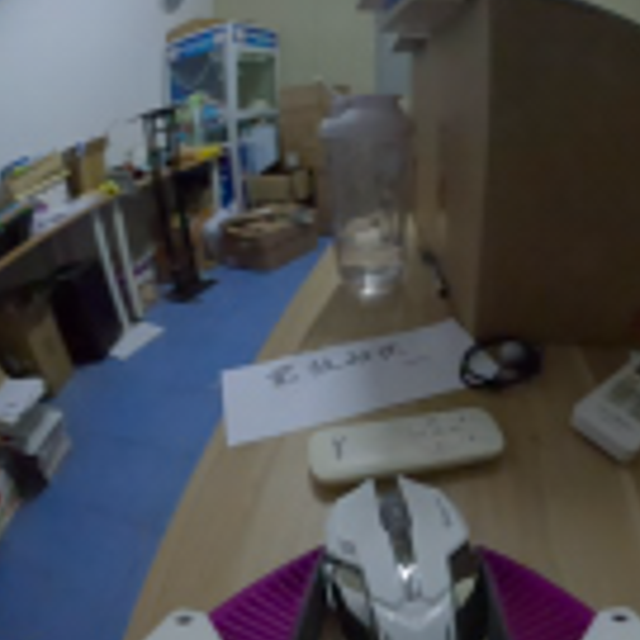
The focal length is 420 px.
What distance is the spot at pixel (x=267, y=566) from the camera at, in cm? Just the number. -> 18.7
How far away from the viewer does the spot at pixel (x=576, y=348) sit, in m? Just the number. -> 0.326
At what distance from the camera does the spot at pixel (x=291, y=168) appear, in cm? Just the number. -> 305.4
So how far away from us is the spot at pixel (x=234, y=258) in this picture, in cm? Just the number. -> 266.8
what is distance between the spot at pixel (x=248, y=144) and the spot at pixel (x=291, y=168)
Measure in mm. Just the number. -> 427
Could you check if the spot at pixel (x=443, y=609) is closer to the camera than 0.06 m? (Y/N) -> N
